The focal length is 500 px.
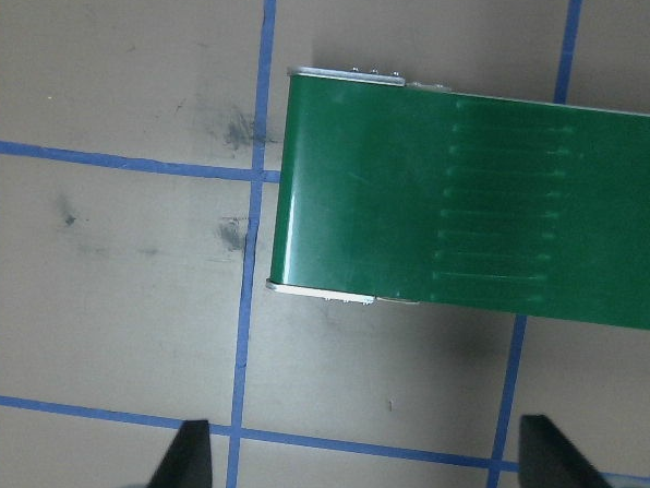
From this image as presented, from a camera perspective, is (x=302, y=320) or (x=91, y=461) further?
(x=91, y=461)

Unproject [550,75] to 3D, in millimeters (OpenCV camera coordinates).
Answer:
(181, -135, 405)

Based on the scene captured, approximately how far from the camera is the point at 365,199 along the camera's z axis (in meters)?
0.359

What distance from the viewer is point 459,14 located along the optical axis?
402 mm

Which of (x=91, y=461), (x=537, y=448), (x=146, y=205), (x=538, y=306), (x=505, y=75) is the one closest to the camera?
(x=537, y=448)

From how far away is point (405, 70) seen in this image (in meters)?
0.411

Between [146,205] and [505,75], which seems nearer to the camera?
[505,75]

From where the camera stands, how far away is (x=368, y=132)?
0.352 metres

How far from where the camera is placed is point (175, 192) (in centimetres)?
43.6

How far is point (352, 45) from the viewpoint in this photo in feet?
1.345

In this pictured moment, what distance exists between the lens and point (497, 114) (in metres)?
0.346

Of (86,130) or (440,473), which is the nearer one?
(86,130)

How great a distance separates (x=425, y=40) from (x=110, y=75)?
264 millimetres

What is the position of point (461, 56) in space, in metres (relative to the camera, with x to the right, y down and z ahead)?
(0.110, -0.152, 0.407)

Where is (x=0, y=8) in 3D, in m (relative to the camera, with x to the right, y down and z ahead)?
(-0.273, -0.198, 0.420)

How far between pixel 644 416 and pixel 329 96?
389 millimetres

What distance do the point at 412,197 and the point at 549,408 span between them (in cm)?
24.3

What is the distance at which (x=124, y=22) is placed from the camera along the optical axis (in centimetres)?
41.7

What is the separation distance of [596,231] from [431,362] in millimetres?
176

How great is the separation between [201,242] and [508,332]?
0.279m

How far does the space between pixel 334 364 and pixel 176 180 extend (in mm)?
213

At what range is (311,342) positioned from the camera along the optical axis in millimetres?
450

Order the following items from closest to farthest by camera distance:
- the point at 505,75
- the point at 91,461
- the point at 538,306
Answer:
the point at 538,306 → the point at 505,75 → the point at 91,461
